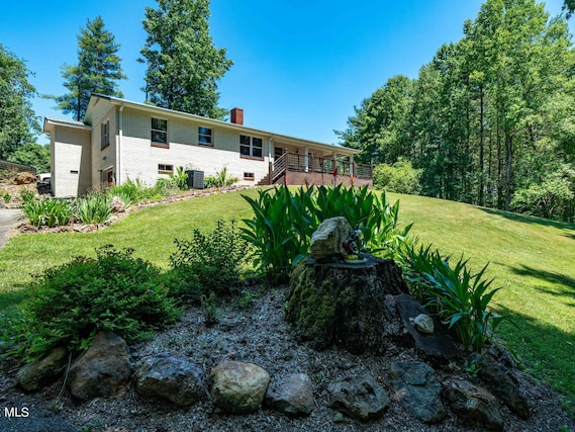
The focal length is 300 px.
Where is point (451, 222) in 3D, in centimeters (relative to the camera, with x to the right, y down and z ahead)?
(541, 20, 955)

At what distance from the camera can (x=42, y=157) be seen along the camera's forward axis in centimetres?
3244

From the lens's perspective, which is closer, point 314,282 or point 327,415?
point 327,415

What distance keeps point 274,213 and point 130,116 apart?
13968 millimetres

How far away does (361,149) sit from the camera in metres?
36.0

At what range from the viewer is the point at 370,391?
200 cm

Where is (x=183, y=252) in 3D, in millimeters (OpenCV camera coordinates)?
(-1148, 404, 3335)

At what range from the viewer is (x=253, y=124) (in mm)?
22295

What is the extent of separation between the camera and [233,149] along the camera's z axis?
58.0 ft

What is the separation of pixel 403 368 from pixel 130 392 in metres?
1.93

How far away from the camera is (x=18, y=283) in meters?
4.47

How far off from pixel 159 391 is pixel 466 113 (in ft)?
96.8

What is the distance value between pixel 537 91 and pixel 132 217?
82.3ft

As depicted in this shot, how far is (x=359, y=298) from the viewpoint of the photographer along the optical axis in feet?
7.49

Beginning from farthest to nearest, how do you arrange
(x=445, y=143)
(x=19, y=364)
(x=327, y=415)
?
(x=445, y=143), (x=19, y=364), (x=327, y=415)

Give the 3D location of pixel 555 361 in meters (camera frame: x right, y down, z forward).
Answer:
(2.62, 1.42, 2.79)

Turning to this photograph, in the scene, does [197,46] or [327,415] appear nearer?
[327,415]

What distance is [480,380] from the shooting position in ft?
7.26

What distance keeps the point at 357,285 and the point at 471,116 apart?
28786 millimetres

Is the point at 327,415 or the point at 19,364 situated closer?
the point at 327,415

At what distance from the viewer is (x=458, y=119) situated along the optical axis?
81.6 ft

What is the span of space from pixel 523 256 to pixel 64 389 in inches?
341

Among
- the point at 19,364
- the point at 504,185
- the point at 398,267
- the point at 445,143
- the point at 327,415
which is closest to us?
the point at 327,415
